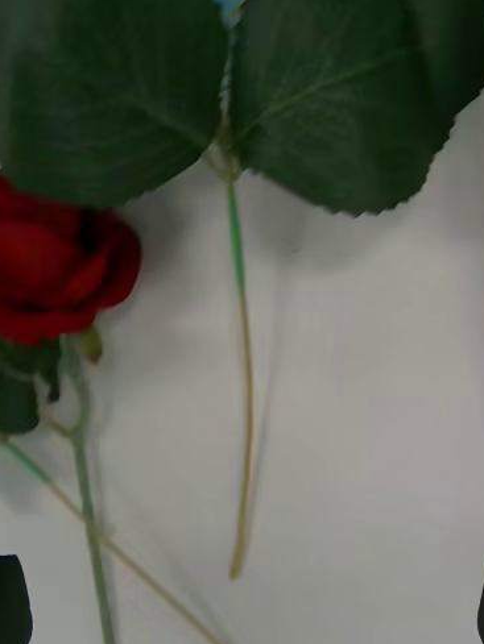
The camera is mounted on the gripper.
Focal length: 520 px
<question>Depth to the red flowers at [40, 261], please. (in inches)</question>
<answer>8.4 in</answer>
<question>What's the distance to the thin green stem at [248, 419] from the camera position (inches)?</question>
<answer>9.7 in</answer>
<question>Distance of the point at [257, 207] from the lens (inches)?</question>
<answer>8.9 in</answer>
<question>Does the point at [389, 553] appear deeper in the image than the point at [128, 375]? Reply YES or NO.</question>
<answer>NO</answer>
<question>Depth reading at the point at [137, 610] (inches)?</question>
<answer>11.9 in</answer>
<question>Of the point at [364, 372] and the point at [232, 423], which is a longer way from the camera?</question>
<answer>the point at [232, 423]</answer>
